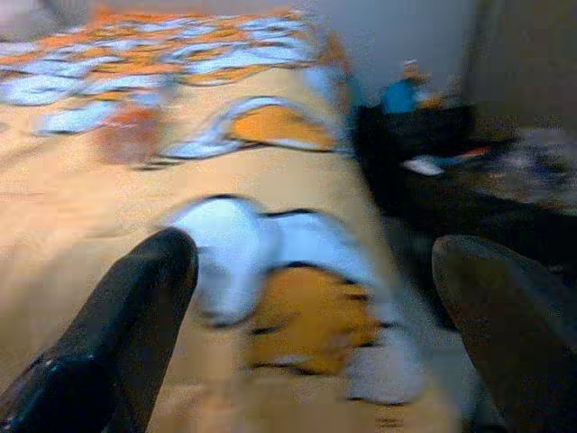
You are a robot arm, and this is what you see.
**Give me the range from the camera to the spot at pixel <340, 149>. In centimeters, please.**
Around 47.1 centimeters.

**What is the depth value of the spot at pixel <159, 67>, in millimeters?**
Approximately 661 millimeters.

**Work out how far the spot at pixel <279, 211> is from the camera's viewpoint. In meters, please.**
Depth: 0.324 meters.

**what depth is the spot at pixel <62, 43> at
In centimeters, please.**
It's about 95.7 centimeters away.

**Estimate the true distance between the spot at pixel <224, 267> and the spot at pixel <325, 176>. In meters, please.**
roughly 0.155 meters

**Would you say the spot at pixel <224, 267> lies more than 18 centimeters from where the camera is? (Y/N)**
Y.

